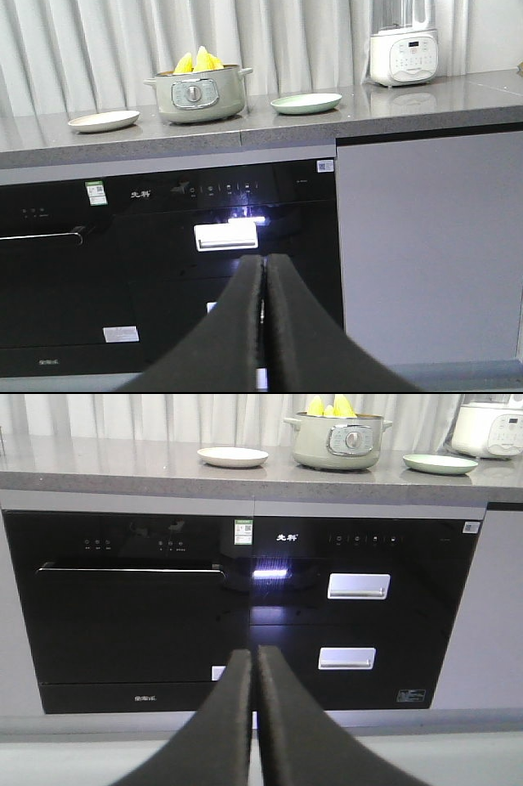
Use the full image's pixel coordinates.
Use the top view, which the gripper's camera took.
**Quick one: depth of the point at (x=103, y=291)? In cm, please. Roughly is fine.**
120

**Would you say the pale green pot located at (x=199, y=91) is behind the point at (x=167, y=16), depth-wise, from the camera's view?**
No.

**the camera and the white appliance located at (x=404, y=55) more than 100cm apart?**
Yes.

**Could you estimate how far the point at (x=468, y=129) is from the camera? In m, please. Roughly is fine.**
0.98

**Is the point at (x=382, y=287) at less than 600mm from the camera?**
No.

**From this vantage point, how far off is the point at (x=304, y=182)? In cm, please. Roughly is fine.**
105

